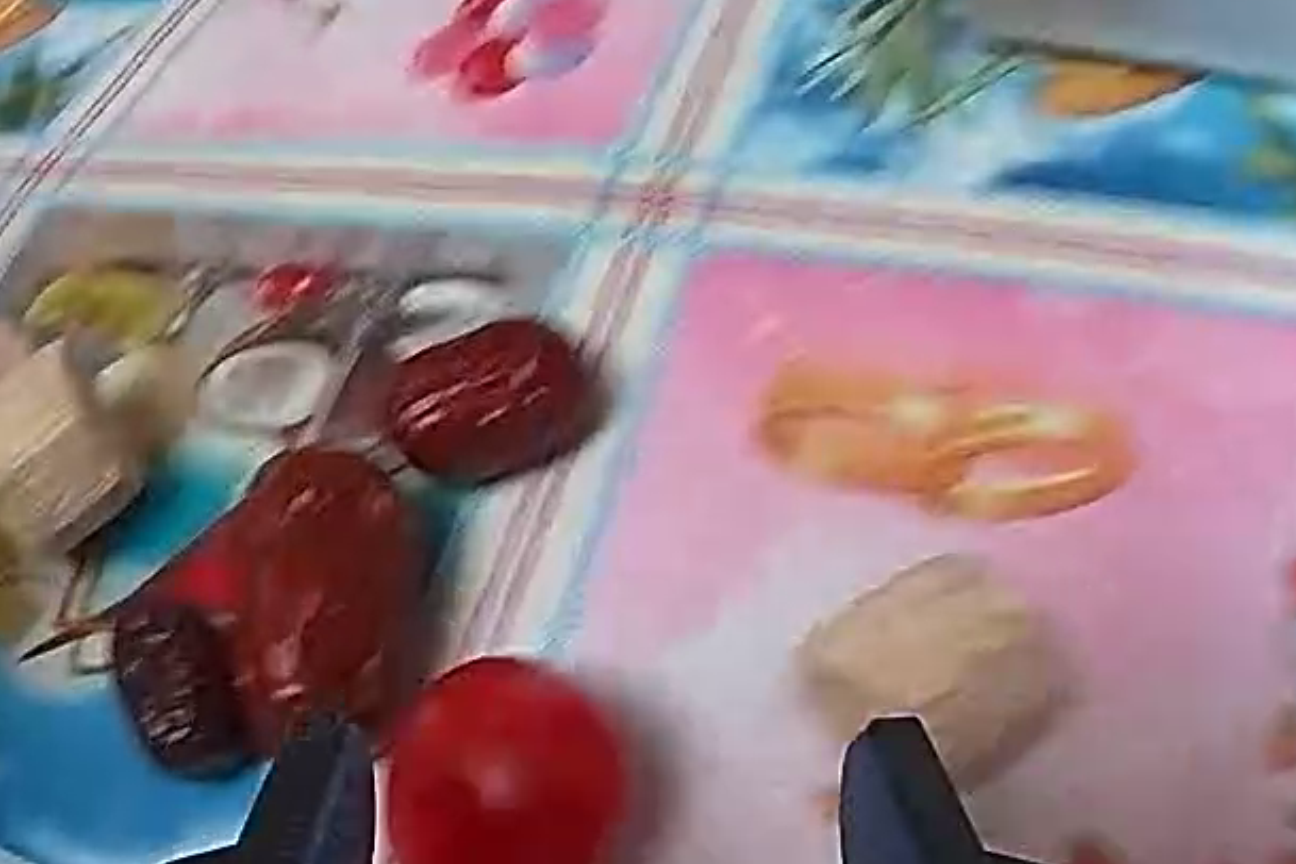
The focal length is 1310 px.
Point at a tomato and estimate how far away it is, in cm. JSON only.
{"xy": [505, 788], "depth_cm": 13.9}
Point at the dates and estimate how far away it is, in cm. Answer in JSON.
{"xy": [311, 565], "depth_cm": 16.5}
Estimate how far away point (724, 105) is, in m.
0.24
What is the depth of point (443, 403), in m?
0.18
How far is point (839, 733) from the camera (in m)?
0.16
